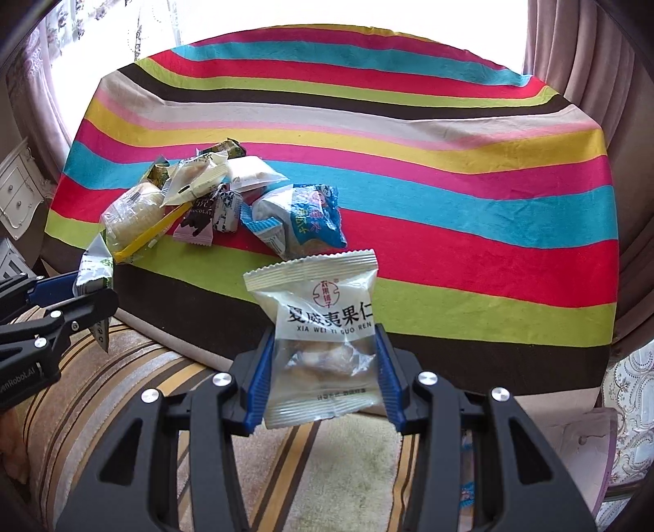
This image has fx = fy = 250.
Measured from the camera, the farther of pixel (389, 136) and pixel (232, 280) is pixel (389, 136).
The estimated depth of pixel (390, 121) from the camera is 13.4 inches.
In this image, the depth of pixel (213, 162) is roughly 7.9 inches.
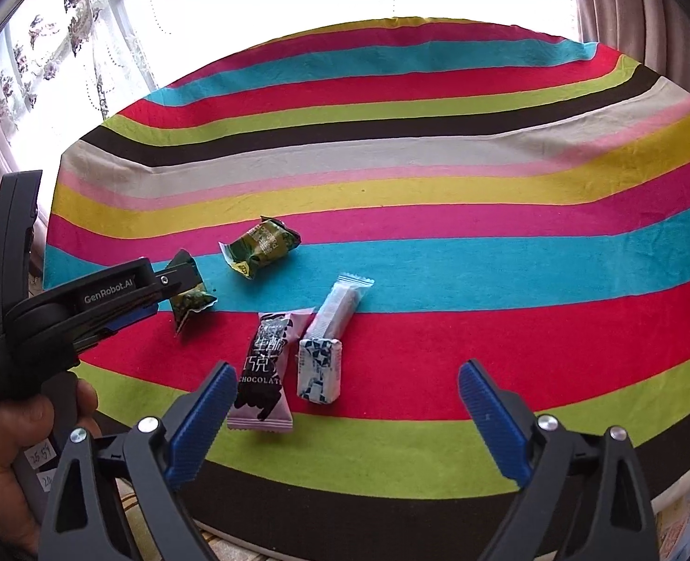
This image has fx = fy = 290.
Measured from the camera, the farther of pixel (318, 427) and pixel (461, 512) is pixel (318, 427).
The estimated depth of pixel (147, 233) from the camera is 12.2 inches.
In this image, the depth of pixel (319, 56) is roughly 14.6 inches.
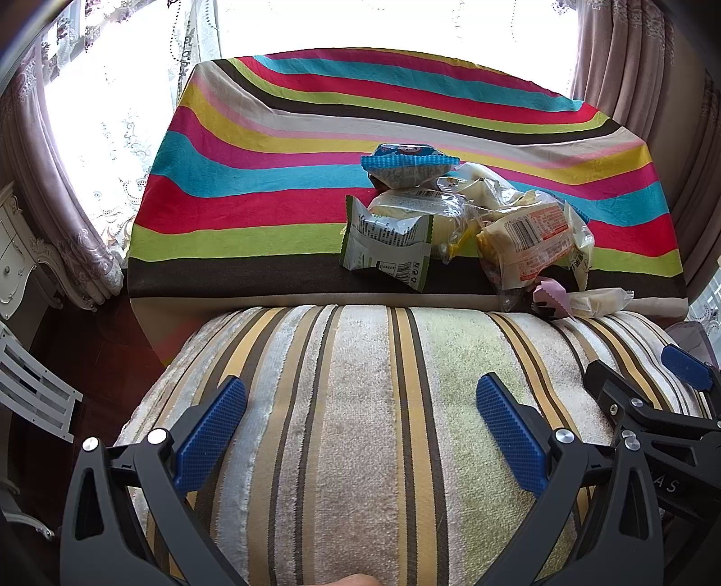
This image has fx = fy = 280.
Measured from the camera, the farther of pixel (163, 391) and pixel (453, 482) is pixel (163, 391).
The estimated depth of pixel (298, 202) from the camera is 11.0 inches.
In this image, the depth of pixel (358, 424) is roughly 3.9 inches.
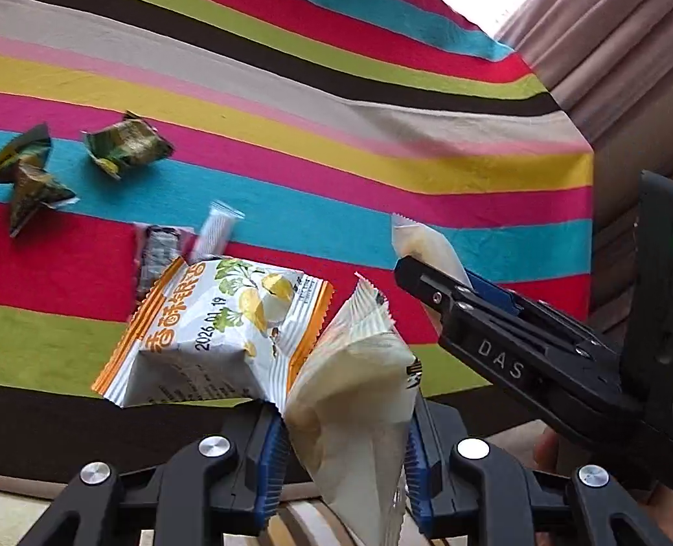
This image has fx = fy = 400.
Measured from the camera, the farther of pixel (398, 509) and pixel (258, 90) is pixel (258, 90).
The estimated depth of pixel (151, 367) from the camera is 4.0 inches.
In this image, the depth of pixel (555, 328) is roughly 7.1 inches.
